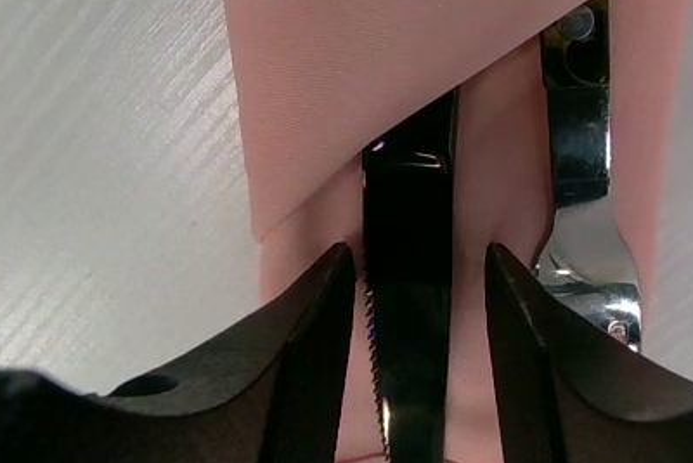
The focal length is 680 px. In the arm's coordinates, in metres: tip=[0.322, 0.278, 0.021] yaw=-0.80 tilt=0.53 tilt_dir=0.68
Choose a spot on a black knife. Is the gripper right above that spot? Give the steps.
Black knife: at (411, 330)
Where the gripper would land: (414, 254)
Gap right in the picture ≈ -0.001 m
Gap up in the picture ≈ -0.013 m
Picture right, in the arm's axes = (cos(yaw), sin(yaw)) = (cos(-0.80), sin(-0.80)) = (0.697, -0.717)
Picture up, in the arm's axes = (-sin(yaw), cos(yaw)) = (0.717, 0.697)
Move = gap right × picture right + gap up × picture up = -0.001 × (0.697, -0.717) + (-0.013) × (0.717, 0.697) = (-0.010, -0.008) m
New position = tip + move = (0.322, 0.278) + (-0.010, -0.008) = (0.312, 0.270) m
Length of the move = √((-0.010)² + (-0.008)²) = 0.013 m
Lined up (within 0.02 m)? 0.013 < 0.02, so yes
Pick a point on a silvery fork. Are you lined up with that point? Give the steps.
Silvery fork: at (584, 252)
Where the gripper would land: (414, 254)
Gap right in the picture ≈ 0.037 m
Gap up in the picture ≈ 0.001 m
Picture right, in the arm's axes = (cos(yaw), sin(yaw)) = (cos(-0.80), sin(-0.80)) = (0.697, -0.717)
Picture up, in the arm's axes = (-sin(yaw), cos(yaw)) = (0.717, 0.697)
Move = gap right × picture right + gap up × picture up = 0.037 × (0.697, -0.717) + 0.001 × (0.717, 0.697) = (0.027, -0.026) m
New position = tip + move = (0.322, 0.278) + (0.027, -0.026) = (0.349, 0.252) m
Length of the move = √(0.027² + (-0.026)²) = 0.037 m
Lined up (within 0.02 m)? 0.037 ≥ 0.02, so no
